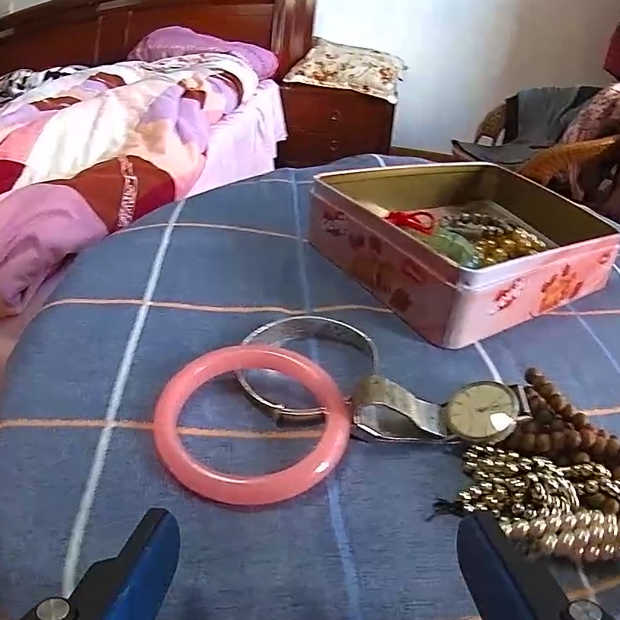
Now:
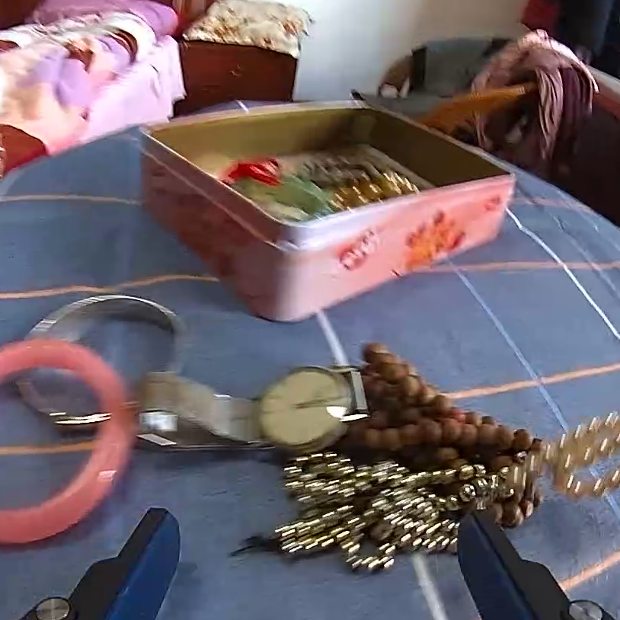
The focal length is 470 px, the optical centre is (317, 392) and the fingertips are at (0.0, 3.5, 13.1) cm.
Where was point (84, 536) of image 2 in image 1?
[307, 502]
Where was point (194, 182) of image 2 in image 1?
[373, 227]
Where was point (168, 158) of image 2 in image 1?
[346, 204]
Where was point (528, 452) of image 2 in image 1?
out of view
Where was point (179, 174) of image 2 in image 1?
[358, 219]
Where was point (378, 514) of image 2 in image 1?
[537, 497]
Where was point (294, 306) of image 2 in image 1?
[460, 337]
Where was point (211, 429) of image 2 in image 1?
[416, 423]
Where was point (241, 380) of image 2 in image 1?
[427, 391]
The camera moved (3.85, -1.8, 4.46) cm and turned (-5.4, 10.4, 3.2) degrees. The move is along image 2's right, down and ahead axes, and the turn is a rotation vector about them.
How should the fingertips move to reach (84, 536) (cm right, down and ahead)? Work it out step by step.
Same point in image 1: (307, 502)
Lens distortion: too large to triangulate
Depth by eye ≈ 12.4 cm
Right of the camera ≈ -7.0 cm
Down from the camera ≈ 4.3 cm
Offset = (right, down, depth) − fingertips = (-7.0, 4.3, 12.4) − (0.0, 3.5, 13.1) = (-7.0, 0.8, -0.7) cm
Would the fingertips close on that exact spot? no
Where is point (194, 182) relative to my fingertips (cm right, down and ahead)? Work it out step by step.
Same point in image 1: (373, 227)
Lens distortion: too large to triangulate
Depth by eye ≈ 20.0 cm
Right of the camera ≈ -5.8 cm
Down from the camera ≈ -9.9 cm
Offset = (right, down, depth) − fingertips = (-5.8, -9.9, 20.0) − (0.0, 3.5, 13.1) = (-5.8, -13.4, 6.9) cm
Would the fingertips close on that exact spot? no
